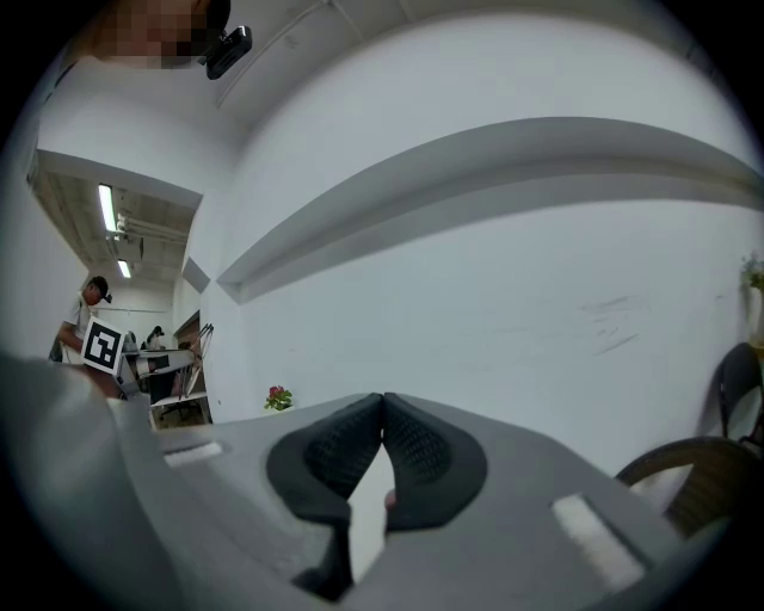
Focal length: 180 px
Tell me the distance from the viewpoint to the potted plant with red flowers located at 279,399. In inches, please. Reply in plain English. The potted plant with red flowers located at 279,399 sits about 23.7 inches away.
